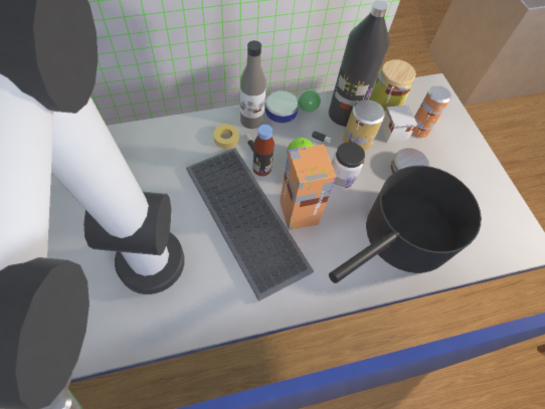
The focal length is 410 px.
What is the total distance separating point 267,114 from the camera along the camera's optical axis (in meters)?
1.049

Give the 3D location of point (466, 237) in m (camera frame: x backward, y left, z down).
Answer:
(-0.851, -0.395, 0.068)

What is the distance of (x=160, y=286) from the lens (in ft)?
2.589

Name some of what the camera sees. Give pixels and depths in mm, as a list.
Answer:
- can (364, 123): 934 mm
- bottle (263, 151): 885 mm
- pot (419, 219): 937 mm

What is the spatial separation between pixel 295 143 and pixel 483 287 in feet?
4.334

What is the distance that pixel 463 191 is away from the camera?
866 mm

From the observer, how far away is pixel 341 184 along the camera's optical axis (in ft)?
3.117

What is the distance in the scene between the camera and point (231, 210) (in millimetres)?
900

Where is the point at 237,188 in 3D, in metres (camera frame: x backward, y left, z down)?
(-0.929, 0.080, -0.037)

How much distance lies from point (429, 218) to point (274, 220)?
356 mm

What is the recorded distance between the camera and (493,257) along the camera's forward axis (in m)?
0.907

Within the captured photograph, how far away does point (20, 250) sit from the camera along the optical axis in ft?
0.918

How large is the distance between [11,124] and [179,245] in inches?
22.38

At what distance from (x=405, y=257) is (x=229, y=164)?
439 millimetres

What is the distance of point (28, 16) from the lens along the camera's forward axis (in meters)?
0.264
